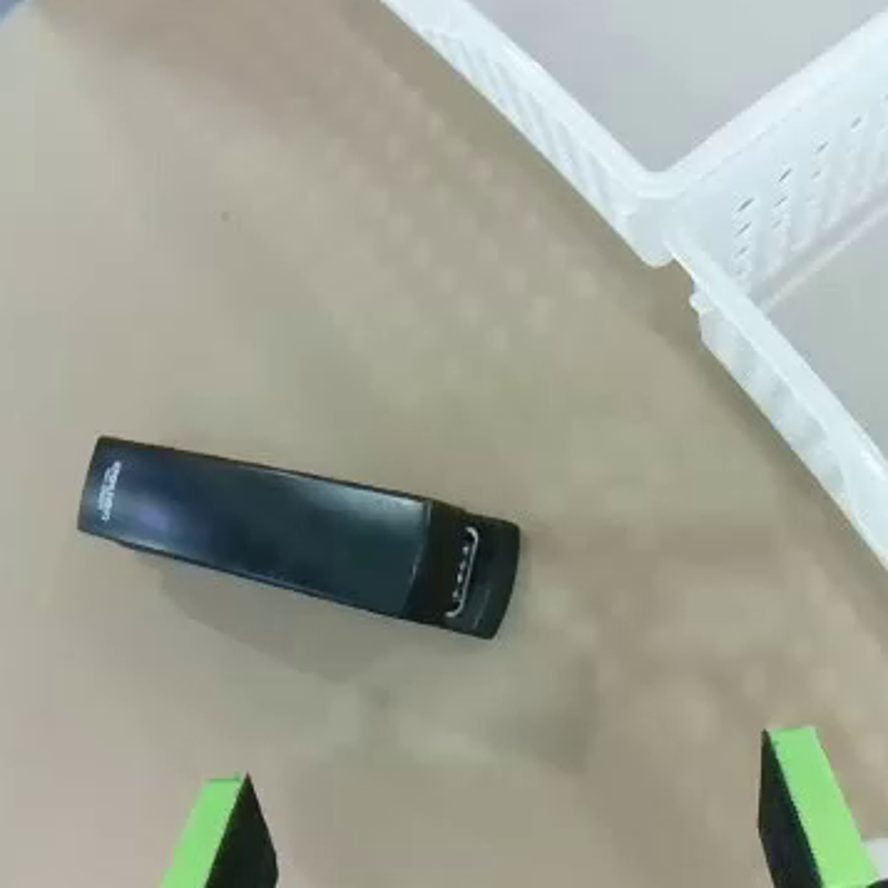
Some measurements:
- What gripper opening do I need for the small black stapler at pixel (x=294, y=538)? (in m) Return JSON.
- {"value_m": 0.03}
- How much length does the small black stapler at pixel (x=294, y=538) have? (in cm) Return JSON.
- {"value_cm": 12}
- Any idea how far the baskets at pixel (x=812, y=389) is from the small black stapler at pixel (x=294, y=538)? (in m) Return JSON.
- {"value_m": 0.12}
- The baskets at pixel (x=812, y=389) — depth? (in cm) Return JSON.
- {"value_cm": 16}
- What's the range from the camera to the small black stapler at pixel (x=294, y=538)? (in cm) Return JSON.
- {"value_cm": 21}
